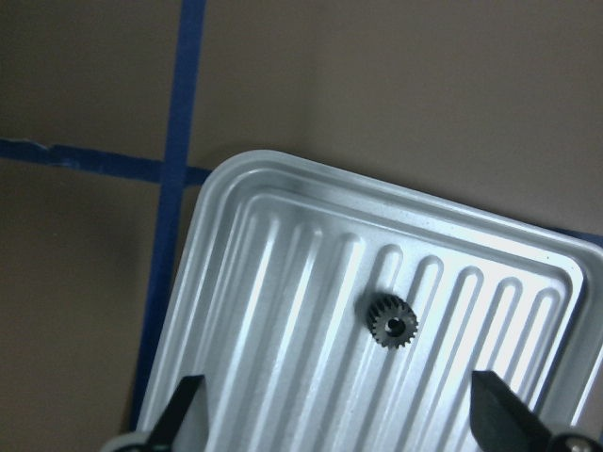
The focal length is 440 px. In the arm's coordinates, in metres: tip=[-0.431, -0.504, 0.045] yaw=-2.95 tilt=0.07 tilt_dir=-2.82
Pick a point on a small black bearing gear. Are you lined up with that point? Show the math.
Small black bearing gear: pixel (392, 322)
Going straight down, the gripper lands at: (322, 338)
Gap right in the picture ~ 0.030 m
Gap up in the picture ~ 0.009 m
Picture right, in the arm's axes = (cos(yaw), sin(yaw)) = (cos(-2.95), sin(-2.95)) = (-0.982, -0.190)
Picture up, in the arm's axes = (-sin(yaw), cos(yaw)) = (0.190, -0.982)
Move = gap right * picture right + gap up * picture up = 0.030 * (-0.982, -0.190) + 0.009 * (0.190, -0.982) = (-0.028, -0.015) m
Target = tip + move = (-0.431, -0.504) + (-0.028, -0.015) = (-0.459, -0.519) m
Length of the move = sqrt((-0.028)**2 + (-0.015)**2) = 0.032 m
Lined up (within 0.02 m)? 0.032 >= 0.02, so no
